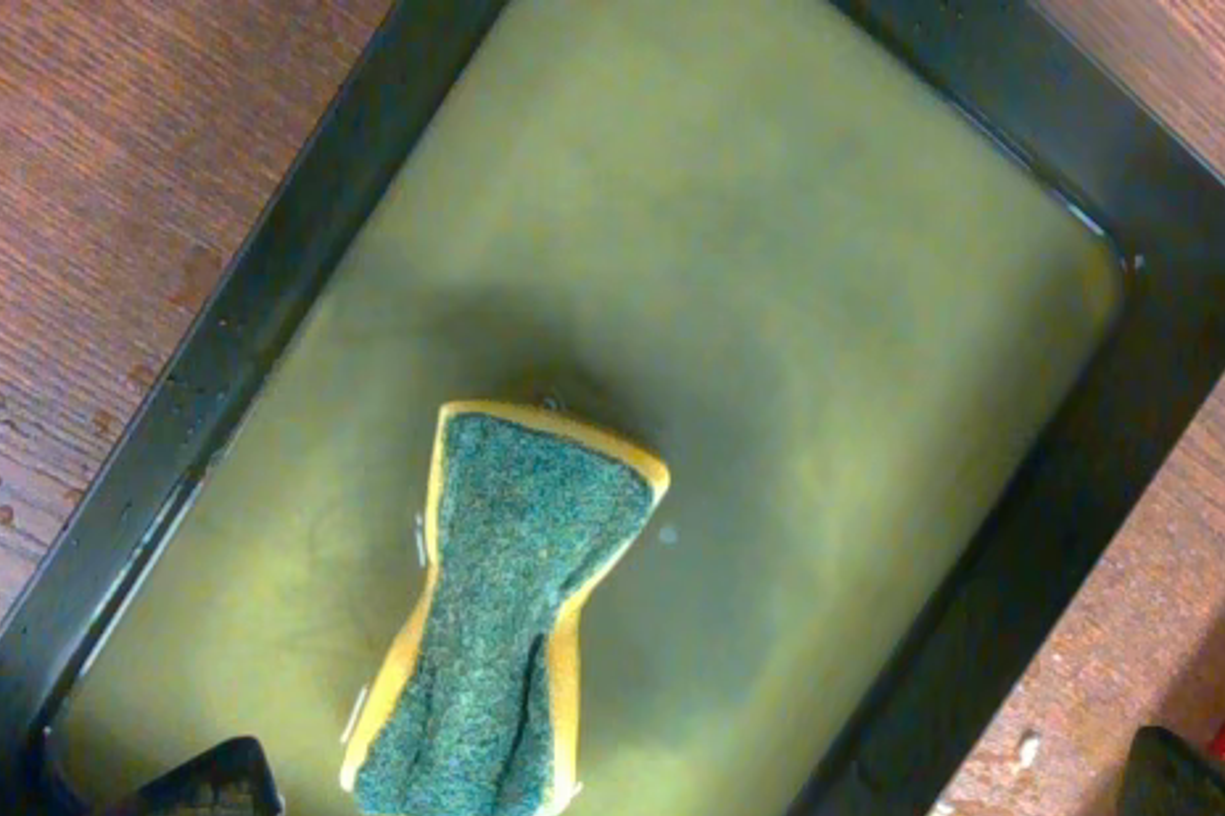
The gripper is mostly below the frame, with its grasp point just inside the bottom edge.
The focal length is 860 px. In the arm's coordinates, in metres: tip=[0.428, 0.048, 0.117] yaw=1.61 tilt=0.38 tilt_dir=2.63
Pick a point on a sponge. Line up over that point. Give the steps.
Sponge: at (547, 489)
Spot straight below the gripper: (608, 570)
Gap right in the picture ≈ -0.013 m
Gap up in the picture ≈ 0.019 m
Picture right, in the arm's axes = (cos(yaw), sin(yaw)) = (cos(1.61), sin(1.61)) = (-0.039, 0.999)
Picture up, in the arm's axes = (-sin(yaw), cos(yaw)) = (-0.999, -0.039)
Move = gap right × picture right + gap up × picture up = -0.013 × (-0.039, 0.999) + 0.019 × (-0.999, -0.039) = (-0.018, -0.014) m
Goal = tip + move = (0.428, 0.048) + (-0.018, -0.014) = (0.410, 0.034) m
Distance to move = √((-0.018)² + (-0.014)²) = 0.023 m
Lined up before moving (within 0.02 m)? 0.023 ≥ 0.02, so no
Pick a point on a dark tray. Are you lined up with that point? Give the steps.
Dark tray: at (986, 51)
Spot straight below the gripper: (608, 570)
Gap right in the picture ≈ 0.089 m
Gap up in the picture ≈ 0.119 m
Picture right, in the arm's axes = (cos(yaw), sin(yaw)) = (cos(1.61), sin(1.61)) = (-0.039, 0.999)
Picture up, in the arm's axes = (-sin(yaw), cos(yaw)) = (-0.999, -0.039)
Move = gap right × picture right + gap up × picture up = 0.089 × (-0.039, 0.999) + 0.119 × (-0.999, -0.039) = (-0.122, 0.084) m
Goal = tip + move = (0.428, 0.048) + (-0.122, 0.084) = (0.306, 0.132) m
Distance to move = √((-0.122)² + 0.084²) = 0.148 m
Lined up (within 0.02 m)? 0.148 ≥ 0.02, so no
